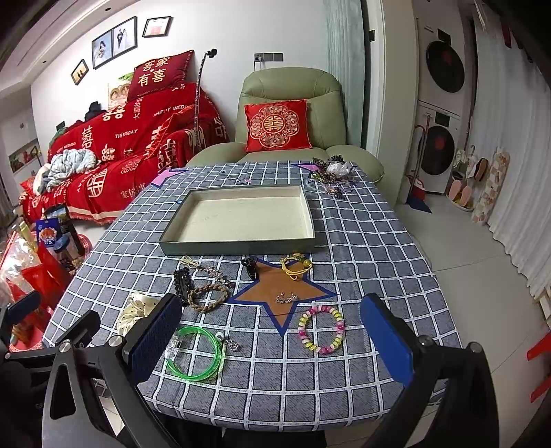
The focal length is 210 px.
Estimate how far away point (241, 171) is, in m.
0.682
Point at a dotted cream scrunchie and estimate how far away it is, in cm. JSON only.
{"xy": [140, 305], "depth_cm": 25.5}
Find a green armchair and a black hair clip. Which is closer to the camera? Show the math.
Green armchair: pixel (286, 83), depth ≈ 121.5 cm
Black hair clip: pixel (249, 262), depth ≈ 33.6 cm
Depths: 33.6 < 121.5
Closer to the camera: black hair clip
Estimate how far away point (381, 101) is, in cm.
100.3
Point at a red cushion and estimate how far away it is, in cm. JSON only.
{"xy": [276, 125], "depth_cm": 117.5}
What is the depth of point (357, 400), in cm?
17.7
